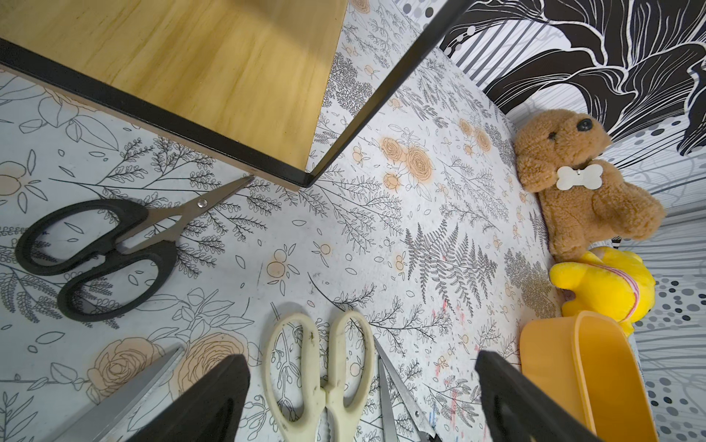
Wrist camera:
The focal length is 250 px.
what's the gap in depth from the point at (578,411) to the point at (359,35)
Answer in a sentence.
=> The point at (359,35) is more remote from the camera than the point at (578,411) by 72mm.
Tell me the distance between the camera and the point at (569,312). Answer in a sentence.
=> From where the picture was taken, the point at (569,312) is about 374mm away.
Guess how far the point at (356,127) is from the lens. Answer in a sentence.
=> The distance between the camera and the point at (356,127) comes out to 132mm.
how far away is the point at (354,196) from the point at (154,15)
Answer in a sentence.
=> distance from the point at (154,15) to the point at (354,196) is roughly 187mm
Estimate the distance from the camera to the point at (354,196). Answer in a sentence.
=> The point at (354,196) has a depth from the camera of 234mm.
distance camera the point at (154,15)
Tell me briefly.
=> The point at (154,15) appears at a camera distance of 171mm.
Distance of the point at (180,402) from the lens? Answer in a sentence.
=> The distance between the camera and the point at (180,402) comes out to 70mm.
